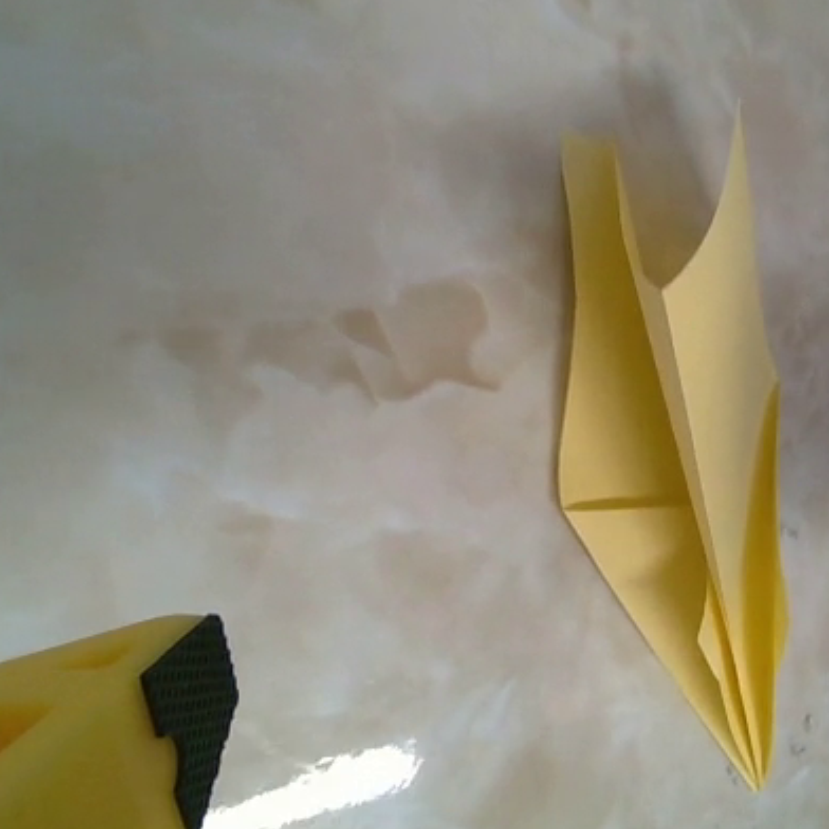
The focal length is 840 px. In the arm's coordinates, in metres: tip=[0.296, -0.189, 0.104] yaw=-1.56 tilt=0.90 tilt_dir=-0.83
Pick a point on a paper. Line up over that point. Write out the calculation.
Paper: at (667, 483)
Where the gripper would land: (217, 567)
Gap right in the image ≈ 0.128 m
Gap up in the image ≈ 0.013 m
Image right, in the arm's axes = (cos(yaw), sin(yaw)) = (cos(-1.56), sin(-1.56)) = (0.011, -1.000)
Image up, in the arm's axes = (-sin(yaw), cos(yaw)) = (1.000, 0.011)
Move = gap right * image right + gap up * image up = 0.128 * (0.011, -1.000) + 0.013 * (1.000, 0.011) = (0.014, -0.128) m
New position = tip + move = (0.296, -0.189) + (0.014, -0.128) = (0.310, -0.317) m
Length of the move = sqrt(0.014^2 + (-0.128)^2) = 0.129 m
Lined up to begin with (within 0.02 m)? 0.129 >= 0.02, so no
